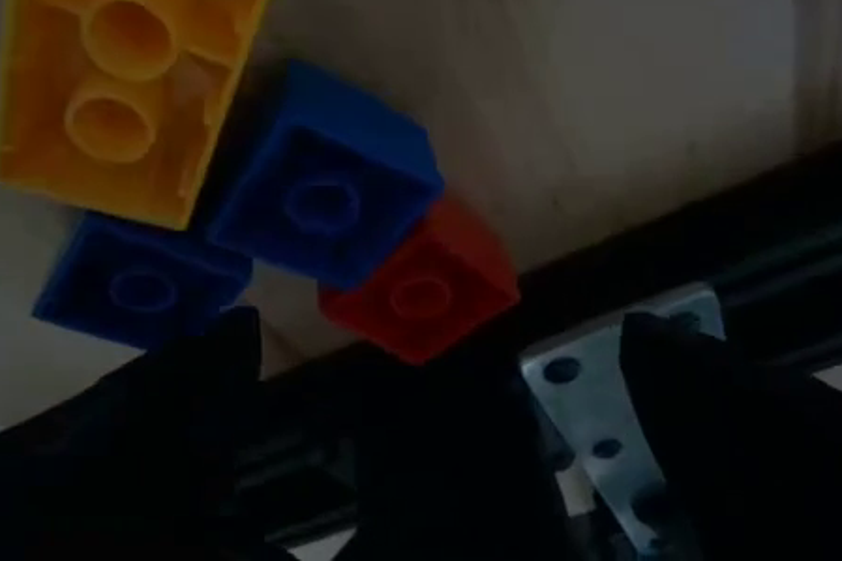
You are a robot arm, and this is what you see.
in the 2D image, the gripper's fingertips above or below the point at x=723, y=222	Below
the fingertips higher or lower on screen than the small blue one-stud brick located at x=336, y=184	Lower
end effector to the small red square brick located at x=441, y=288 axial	0.9 inches
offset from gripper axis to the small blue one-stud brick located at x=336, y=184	Left: 0.8 inches and up: 1.0 inches
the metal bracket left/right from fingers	Right: 1.4 inches
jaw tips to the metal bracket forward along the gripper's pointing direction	1.6 inches
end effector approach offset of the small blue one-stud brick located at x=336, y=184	0.3 inches
